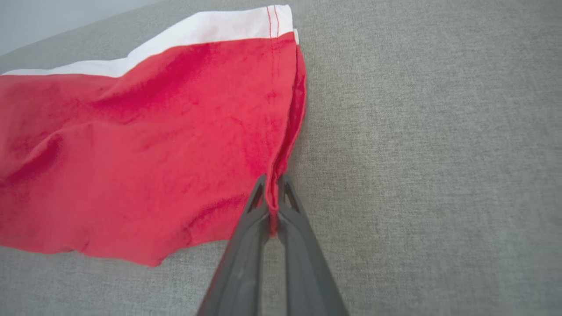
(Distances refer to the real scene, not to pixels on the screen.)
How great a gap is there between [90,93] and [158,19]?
5.10 inches

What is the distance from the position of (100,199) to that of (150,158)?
0.118 feet

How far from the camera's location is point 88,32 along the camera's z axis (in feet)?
0.835

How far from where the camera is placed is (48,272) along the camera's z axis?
0.137 meters

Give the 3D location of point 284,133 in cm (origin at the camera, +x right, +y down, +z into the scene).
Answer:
(0.3, -1.3, 12.0)

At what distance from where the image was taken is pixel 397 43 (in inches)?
5.61

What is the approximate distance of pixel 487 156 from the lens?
0.107 m

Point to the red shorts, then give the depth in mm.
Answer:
(145, 145), 130 mm

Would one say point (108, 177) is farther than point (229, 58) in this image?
No

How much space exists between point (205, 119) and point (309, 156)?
69mm

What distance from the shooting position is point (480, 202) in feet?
0.332

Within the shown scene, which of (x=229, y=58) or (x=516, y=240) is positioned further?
(x=229, y=58)

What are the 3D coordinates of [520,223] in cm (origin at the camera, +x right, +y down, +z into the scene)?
(11.3, 3.1, 9.5)

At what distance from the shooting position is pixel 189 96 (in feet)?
0.473

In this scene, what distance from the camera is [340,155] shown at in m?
0.121

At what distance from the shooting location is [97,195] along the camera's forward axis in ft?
0.399

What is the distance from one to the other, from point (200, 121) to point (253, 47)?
0.061m

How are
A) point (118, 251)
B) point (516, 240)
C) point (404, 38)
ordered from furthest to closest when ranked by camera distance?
point (404, 38) > point (118, 251) > point (516, 240)
